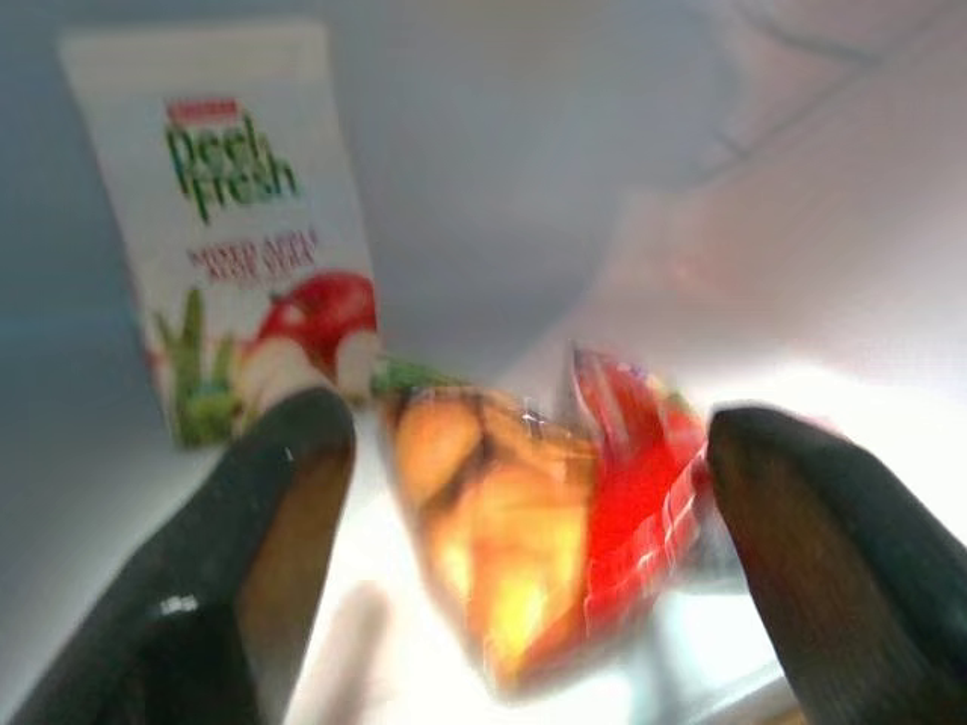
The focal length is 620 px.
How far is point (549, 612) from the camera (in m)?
0.12
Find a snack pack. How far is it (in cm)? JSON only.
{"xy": [552, 527], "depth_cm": 13.1}
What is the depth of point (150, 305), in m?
0.16
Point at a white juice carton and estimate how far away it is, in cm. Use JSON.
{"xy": [213, 124], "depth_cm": 16.3}
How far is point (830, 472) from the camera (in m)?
0.07
